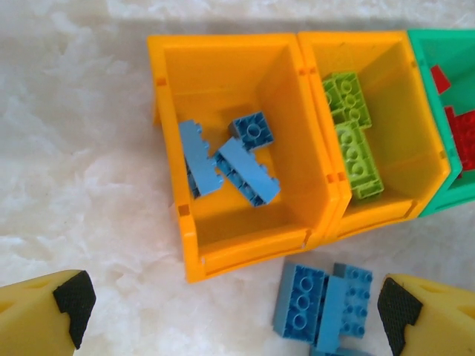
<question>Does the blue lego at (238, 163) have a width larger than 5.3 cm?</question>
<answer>No</answer>
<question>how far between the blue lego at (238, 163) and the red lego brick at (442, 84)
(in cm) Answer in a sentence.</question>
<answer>In the real scene, the blue lego at (238, 163) and the red lego brick at (442, 84) are separated by 27.6 cm, point to point.</answer>
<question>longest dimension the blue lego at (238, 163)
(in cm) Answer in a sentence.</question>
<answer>Taking its longest dimension, the blue lego at (238, 163) measures about 6.2 cm.</answer>
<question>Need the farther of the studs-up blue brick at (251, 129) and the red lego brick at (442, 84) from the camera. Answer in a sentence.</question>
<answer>Comparing how far the studs-up blue brick at (251, 129) and the red lego brick at (442, 84) are from the camera, the farther is the red lego brick.</answer>
